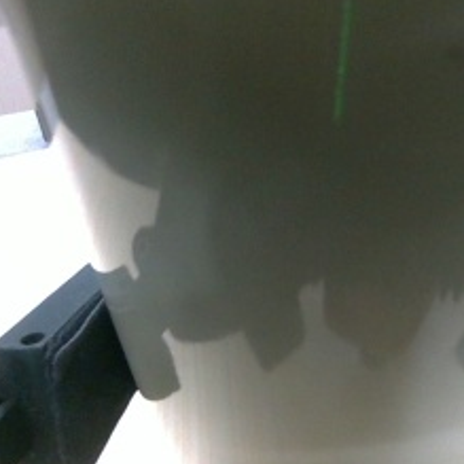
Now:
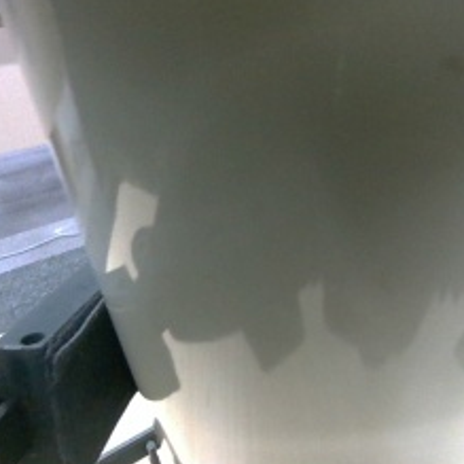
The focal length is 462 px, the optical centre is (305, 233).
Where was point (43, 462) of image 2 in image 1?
on the gripper
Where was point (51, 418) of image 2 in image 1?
on the gripper
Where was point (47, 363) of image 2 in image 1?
on the gripper
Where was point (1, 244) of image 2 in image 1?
hidden
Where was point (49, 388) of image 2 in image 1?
on the gripper
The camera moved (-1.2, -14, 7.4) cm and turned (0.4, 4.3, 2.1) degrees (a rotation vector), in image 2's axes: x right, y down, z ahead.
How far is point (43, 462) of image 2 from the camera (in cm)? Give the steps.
In image 1: it moves with the camera, so can't triangulate
Depth by eye ≈ 6.6 cm
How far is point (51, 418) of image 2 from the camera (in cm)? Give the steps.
In image 1: it moves with the camera, so can't triangulate
Depth by eye ≈ 6.4 cm
